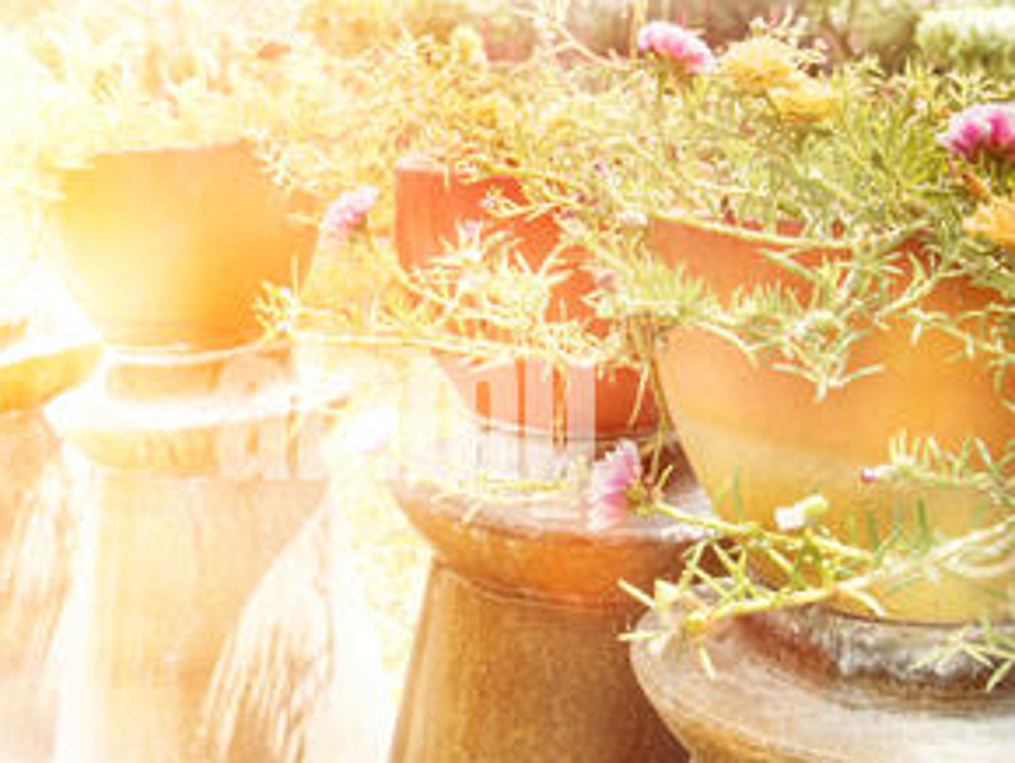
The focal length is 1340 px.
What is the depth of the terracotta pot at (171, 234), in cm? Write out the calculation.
Edges: (58, 238), (316, 238)
Actual span ≈ 18.5 cm
Span in the image = 316 − 58 = 258 px
Distance = focal length × actual span ÷ span in the image = 1340 × 18.5 ÷ 258 = 96.1 cm
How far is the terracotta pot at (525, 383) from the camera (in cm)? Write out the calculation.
Edges: (421, 162), (583, 440)
Actual span ≈ 19.3 cm
Span in the image = √((583 − 421)² + (440 − 162)²) = 322 px
Distance = focal length × actual span ÷ span in the image = 1340 × 19.3 ÷ 322 = 80.3 cm
